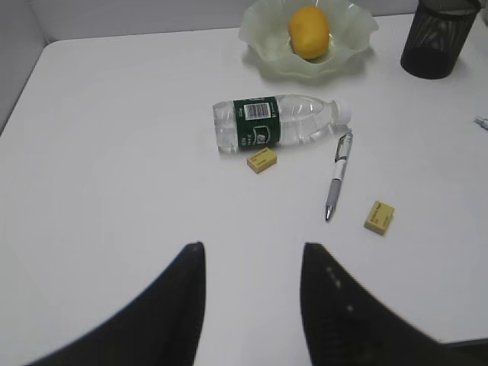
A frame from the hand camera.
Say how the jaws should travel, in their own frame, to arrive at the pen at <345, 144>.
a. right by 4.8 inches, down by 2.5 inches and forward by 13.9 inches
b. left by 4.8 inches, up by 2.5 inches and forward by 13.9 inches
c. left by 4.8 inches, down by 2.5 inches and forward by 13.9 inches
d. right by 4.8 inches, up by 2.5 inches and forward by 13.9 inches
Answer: a
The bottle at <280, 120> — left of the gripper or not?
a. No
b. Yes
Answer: a
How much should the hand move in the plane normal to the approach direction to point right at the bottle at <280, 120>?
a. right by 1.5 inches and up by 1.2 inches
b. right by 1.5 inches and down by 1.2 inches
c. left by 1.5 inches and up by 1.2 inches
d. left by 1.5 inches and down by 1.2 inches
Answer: b
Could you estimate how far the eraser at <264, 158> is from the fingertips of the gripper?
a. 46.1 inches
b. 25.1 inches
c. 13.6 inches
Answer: c
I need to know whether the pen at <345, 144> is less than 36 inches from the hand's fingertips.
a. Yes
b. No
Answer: a
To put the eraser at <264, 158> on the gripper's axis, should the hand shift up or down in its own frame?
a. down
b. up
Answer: a
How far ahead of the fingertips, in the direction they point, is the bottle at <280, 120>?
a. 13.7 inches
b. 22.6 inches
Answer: a
